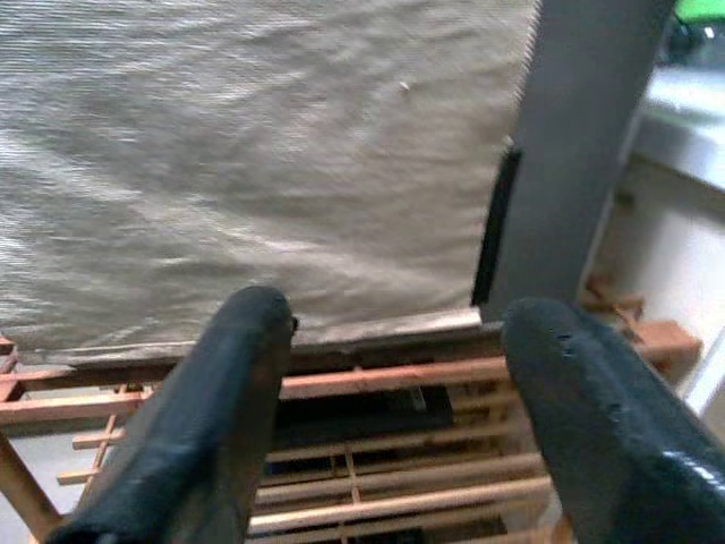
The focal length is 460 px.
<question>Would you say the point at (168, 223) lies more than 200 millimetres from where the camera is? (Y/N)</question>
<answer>Y</answer>
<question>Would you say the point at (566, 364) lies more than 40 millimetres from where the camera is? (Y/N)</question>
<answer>Y</answer>
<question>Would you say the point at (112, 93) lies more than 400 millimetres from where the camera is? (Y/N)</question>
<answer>N</answer>
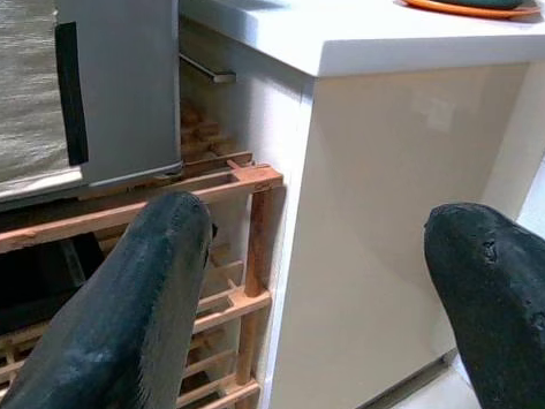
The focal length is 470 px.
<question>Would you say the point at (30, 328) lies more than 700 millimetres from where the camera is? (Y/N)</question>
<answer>N</answer>
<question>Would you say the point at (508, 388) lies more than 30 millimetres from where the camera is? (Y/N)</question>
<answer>Y</answer>
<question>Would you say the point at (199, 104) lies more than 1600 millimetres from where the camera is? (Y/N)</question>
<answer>N</answer>
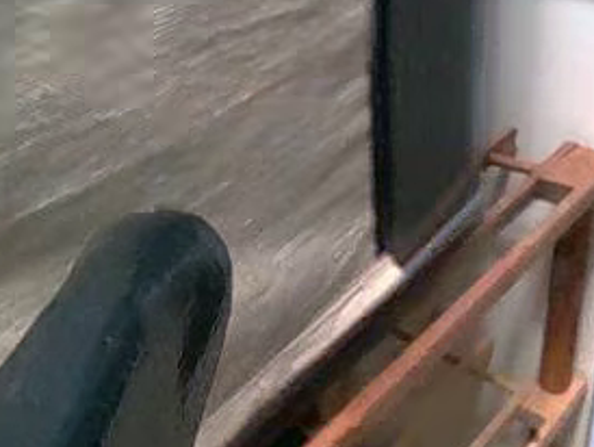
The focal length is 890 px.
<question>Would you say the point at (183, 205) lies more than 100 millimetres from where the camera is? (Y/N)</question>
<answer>Y</answer>
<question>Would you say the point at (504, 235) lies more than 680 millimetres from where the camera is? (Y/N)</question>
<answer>N</answer>
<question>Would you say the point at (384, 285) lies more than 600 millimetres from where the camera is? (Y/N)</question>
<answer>N</answer>
